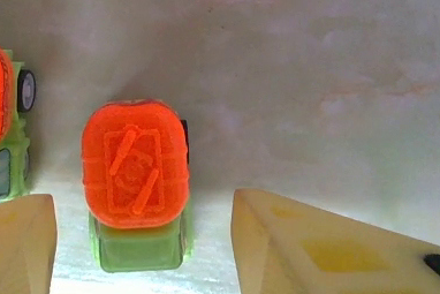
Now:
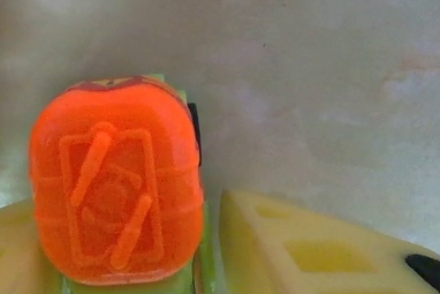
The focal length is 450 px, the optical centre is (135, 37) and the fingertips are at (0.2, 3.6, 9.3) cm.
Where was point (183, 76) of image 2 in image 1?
[179, 98]
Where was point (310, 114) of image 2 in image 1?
[269, 125]
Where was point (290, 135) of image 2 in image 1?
[254, 140]
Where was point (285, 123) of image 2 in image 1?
[251, 131]
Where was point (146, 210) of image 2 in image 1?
[155, 179]
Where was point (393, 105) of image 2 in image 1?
[327, 118]
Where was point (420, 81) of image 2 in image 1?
[346, 101]
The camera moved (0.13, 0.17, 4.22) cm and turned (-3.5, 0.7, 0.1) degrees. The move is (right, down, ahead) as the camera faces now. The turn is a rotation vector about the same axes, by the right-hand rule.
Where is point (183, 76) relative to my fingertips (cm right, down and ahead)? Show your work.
In image 1: (179, 98)
Lens distortion: small
Without the rotation = (179, 98) rotated by (3.5, -0.7, -0.1) degrees = (173, 70)
Disparity in x = 173 - 183 = -10 px
Pixels from centre = 173 - 135 = 38 px
Depth = (focal length × move right - pixels from centre × move ahead) / disparity = (450 × 0.13 - 38 × 4.22) / (-10) = (58.5 - 160.36) / (-10) = -101.86 / (-10) = 10.2 cm
Right of the camera = (x - centre x) × depth / focal length = (183 - 135) × 10.2 / 450 = 1.1 cm
Down from the camera = (y - centre y) × depth / focal length = (76 - 37) × 10.2 / 450 = 0.9 cm
From the fingertips = (right, down, depth) - fingertips = (1.1, 0.9, 10.2) - (0.2, 3.6, 9.3) = (0.9, -2.7, 0.9) cm
Would the fingertips close on that exact spot? no
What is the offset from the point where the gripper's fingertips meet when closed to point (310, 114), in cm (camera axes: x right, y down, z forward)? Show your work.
In image 1: (269, 125)
Lens distortion: small
Without the rotation = (269, 125) rotated by (3.5, -0.7, -0.1) degrees = (262, 96)
Disparity in x = 262 - 310 = -48 px
Pixels from centre = 262 - 135 = 127 px
Depth = (focal length × move right - pixels from centre × move ahead) / disparity = (450 × 0.13 - 127 × 4.22) / (-48) = (58.5 - 535.94) / (-48) = -477.44 / (-48) = 9.9 cm
Right of the camera = (x - centre x) × depth / focal length = (310 - 135) × 9.9 / 450 = 3.9 cm
Down from the camera = (y - centre y) × depth / focal length = (114 - 37) × 9.9 / 450 = 1.7 cm
From the fingertips = (right, down, depth) - fingertips = (3.9, 1.7, 9.9) - (0.2, 3.6, 9.3) = (3.7, -1.9, 0.6) cm
Would the fingertips close on that exact spot? maybe
